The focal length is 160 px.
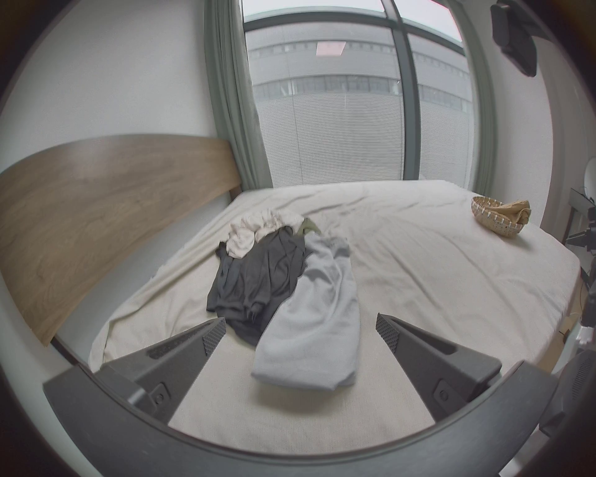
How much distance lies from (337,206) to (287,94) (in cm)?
112.8

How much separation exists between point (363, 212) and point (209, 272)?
2.012 ft

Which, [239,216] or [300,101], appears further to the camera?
[300,101]

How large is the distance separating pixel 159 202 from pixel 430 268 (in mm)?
907

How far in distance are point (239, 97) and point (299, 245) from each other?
1.259m

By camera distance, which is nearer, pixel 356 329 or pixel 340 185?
pixel 356 329

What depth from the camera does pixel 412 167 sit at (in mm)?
1236

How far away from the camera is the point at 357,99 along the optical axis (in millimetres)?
1050

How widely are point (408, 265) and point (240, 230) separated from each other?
1.578 feet

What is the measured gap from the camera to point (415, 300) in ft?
0.859

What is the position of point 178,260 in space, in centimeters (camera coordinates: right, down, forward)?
(-39.4, 7.1, 45.0)

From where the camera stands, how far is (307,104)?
3.583ft

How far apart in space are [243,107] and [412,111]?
1416mm

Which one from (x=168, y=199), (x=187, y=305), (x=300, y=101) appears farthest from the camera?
(x=300, y=101)

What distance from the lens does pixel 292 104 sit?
43.13 inches

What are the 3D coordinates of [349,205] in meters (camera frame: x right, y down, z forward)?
(0.241, -0.157, 0.730)

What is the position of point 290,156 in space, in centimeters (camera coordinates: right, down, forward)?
(-7.1, -71.7, 131.1)

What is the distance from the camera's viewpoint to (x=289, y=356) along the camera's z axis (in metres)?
0.171

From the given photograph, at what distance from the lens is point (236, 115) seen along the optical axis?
3.239ft

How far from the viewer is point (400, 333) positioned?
62mm

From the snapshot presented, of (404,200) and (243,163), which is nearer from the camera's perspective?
(404,200)

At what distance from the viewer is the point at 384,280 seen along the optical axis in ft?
1.067

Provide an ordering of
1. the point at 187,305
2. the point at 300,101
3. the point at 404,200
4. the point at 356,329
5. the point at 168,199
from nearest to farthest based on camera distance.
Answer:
the point at 356,329 → the point at 187,305 → the point at 168,199 → the point at 404,200 → the point at 300,101
